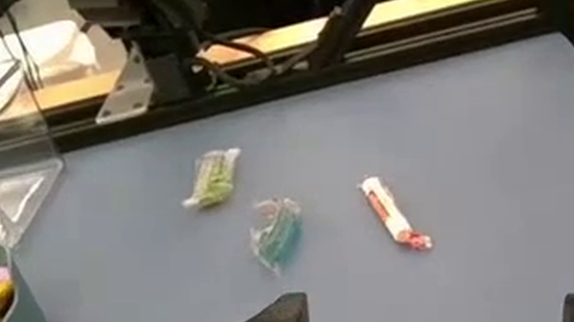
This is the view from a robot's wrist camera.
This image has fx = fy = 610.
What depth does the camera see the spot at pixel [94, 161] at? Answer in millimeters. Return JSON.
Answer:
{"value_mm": 587}
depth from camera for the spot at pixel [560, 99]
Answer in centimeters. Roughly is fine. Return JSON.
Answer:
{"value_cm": 45}
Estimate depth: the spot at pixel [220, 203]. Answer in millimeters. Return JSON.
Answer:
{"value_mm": 465}
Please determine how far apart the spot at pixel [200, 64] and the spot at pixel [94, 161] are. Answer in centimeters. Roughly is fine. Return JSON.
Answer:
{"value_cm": 13}
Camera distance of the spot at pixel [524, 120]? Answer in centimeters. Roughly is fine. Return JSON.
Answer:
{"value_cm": 44}
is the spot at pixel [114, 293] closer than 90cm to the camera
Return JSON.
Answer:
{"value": true}
